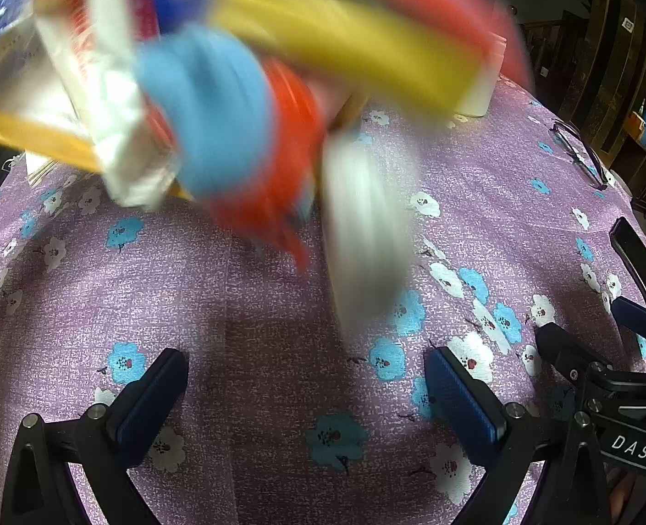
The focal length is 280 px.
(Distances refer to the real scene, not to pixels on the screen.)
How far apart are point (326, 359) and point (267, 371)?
0.03 metres

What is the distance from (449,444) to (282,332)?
0.288 ft

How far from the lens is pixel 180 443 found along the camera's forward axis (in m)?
0.09

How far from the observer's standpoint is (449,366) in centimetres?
8.9

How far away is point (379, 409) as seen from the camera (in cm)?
10.0

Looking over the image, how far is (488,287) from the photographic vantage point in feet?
0.44

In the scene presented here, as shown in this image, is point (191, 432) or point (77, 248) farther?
point (77, 248)

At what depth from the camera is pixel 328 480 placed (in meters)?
0.08

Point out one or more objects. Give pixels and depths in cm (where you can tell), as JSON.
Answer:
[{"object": "purple flowered tablecloth", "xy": [274, 335], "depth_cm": 11.5}, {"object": "yellow box", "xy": [366, 46]}, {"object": "white pack", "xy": [109, 119]}]

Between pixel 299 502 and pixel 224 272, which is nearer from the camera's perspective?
pixel 299 502

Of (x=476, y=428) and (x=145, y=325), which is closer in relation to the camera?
(x=476, y=428)

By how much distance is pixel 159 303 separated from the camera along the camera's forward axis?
12.0cm

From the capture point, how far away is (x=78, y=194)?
164mm

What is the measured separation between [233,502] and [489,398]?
3.81 inches

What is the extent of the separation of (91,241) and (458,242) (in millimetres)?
230

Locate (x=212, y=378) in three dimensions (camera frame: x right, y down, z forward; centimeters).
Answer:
(-4.5, 4.7, 10.2)

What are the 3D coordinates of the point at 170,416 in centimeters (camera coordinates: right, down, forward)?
(-6.1, 6.3, 9.1)

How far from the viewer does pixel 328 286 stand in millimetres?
130
